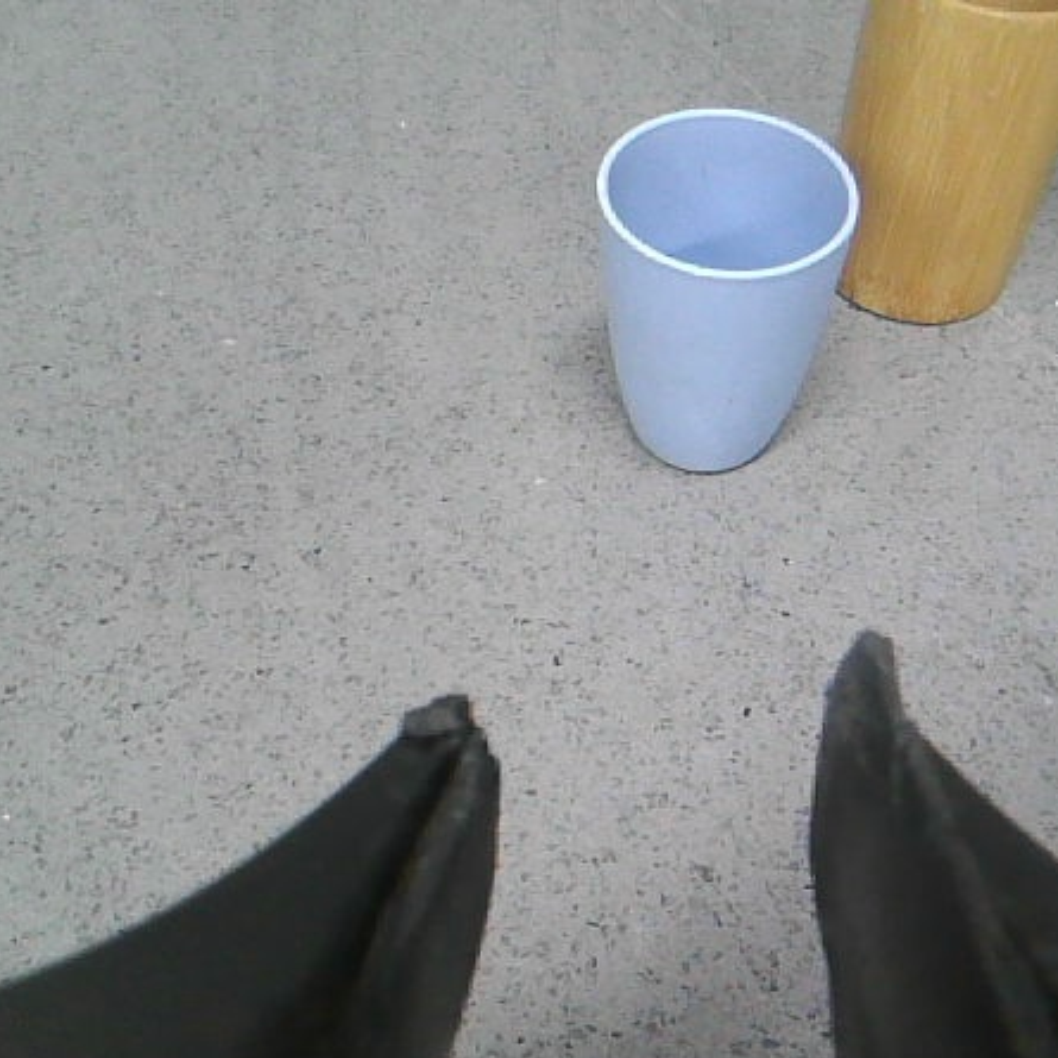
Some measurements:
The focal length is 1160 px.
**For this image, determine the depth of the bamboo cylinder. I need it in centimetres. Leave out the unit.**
40.9

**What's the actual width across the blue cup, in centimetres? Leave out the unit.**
7.0

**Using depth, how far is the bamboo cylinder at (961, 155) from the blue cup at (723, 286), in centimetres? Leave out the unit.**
13.3

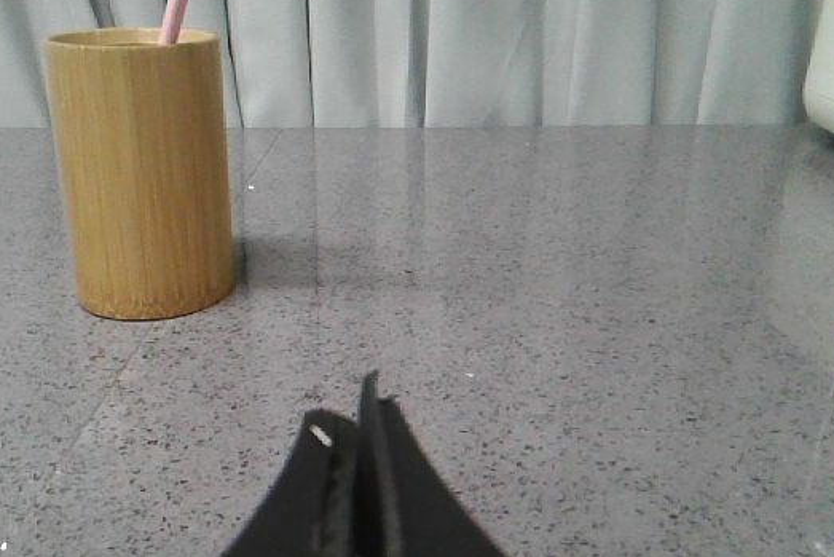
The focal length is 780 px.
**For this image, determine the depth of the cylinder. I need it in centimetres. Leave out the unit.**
35.5

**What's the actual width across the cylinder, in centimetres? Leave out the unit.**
7.8

